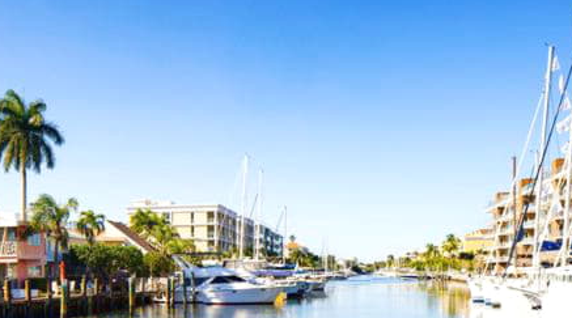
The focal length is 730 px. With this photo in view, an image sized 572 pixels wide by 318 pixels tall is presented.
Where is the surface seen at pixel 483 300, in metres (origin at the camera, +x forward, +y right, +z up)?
(69.95, 19.14, -13.74)

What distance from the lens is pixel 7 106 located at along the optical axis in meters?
71.3

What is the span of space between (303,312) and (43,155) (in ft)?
99.5

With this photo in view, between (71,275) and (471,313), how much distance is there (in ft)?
134

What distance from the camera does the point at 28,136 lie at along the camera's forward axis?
71.7 meters

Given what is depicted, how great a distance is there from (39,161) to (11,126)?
4396 mm

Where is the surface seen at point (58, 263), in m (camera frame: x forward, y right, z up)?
(71.88, -22.78, -10.50)

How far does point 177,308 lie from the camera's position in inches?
2772

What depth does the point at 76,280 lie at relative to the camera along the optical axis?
249ft

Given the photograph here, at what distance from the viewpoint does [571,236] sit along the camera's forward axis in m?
43.0

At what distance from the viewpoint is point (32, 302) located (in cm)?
5098

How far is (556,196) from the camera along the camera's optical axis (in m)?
48.4

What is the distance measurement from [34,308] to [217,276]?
26.5 m

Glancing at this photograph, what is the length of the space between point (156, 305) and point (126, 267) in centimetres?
676

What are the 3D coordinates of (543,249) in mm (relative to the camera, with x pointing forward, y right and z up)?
(48303, 17167, -6049)

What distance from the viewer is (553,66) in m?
53.2

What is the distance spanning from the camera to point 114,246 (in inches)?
3124
